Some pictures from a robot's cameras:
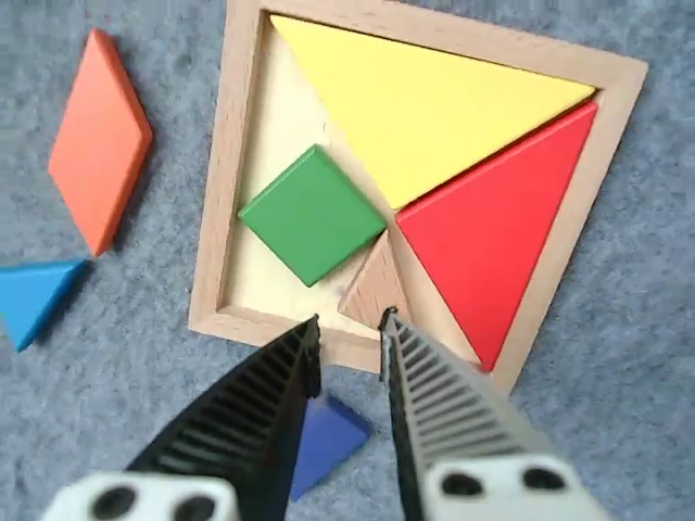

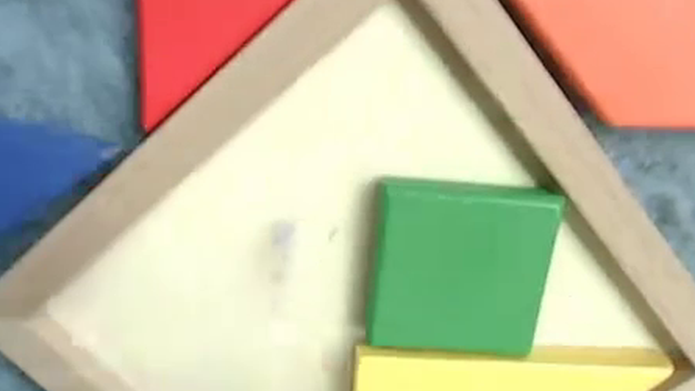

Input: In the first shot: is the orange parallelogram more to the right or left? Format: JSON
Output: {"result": "left"}
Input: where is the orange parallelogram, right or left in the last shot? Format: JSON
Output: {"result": "right"}
